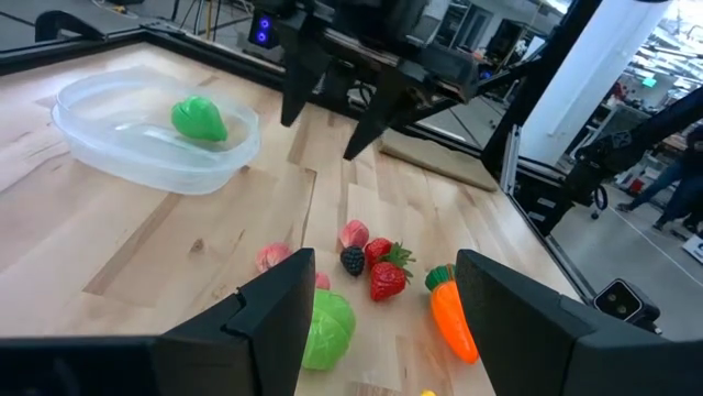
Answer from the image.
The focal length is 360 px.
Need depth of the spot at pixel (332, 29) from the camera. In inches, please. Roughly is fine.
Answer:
About 10 inches
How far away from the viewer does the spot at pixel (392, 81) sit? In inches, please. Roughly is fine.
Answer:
About 10 inches
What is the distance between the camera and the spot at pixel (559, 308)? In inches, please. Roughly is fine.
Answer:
About 3 inches
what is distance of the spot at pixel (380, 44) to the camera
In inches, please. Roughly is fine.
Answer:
About 9 inches
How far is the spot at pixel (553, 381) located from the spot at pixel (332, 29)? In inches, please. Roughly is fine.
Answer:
About 10 inches
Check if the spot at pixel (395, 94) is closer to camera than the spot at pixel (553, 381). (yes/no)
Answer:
No
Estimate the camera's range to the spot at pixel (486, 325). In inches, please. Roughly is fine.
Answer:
About 3 inches
